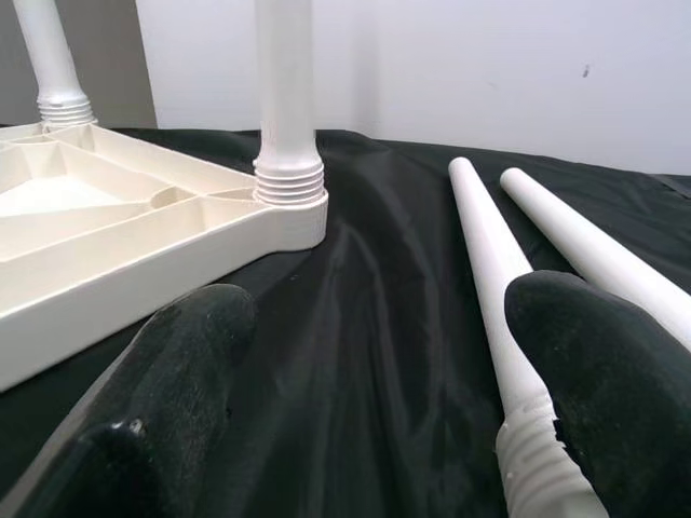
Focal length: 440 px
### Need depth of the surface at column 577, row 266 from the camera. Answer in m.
about 0.239 m

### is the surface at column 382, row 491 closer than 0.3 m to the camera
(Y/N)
Y

